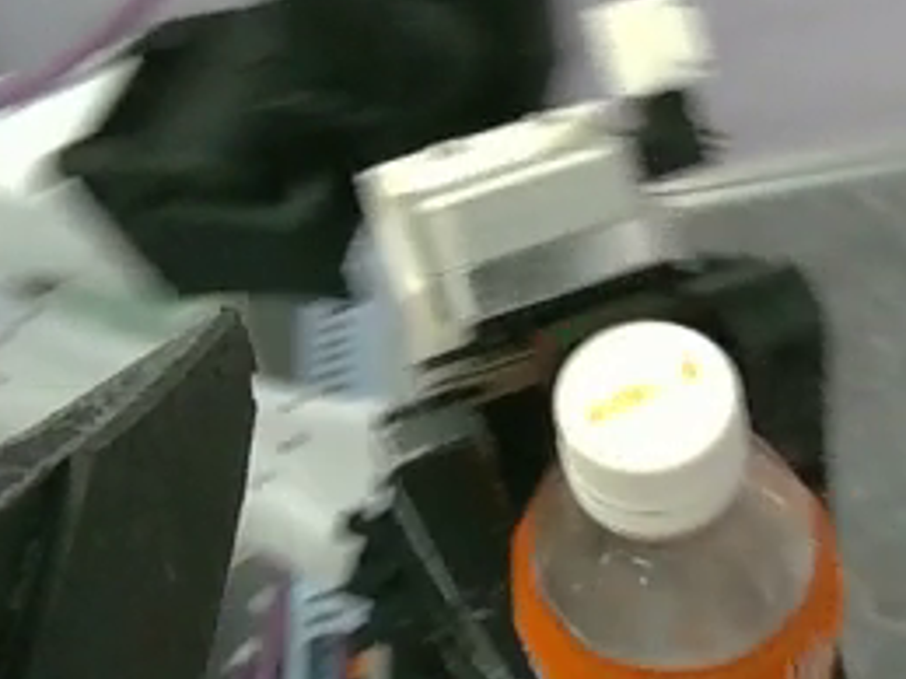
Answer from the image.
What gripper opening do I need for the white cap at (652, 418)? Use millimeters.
30 millimeters
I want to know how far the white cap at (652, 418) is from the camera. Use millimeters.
214 millimeters
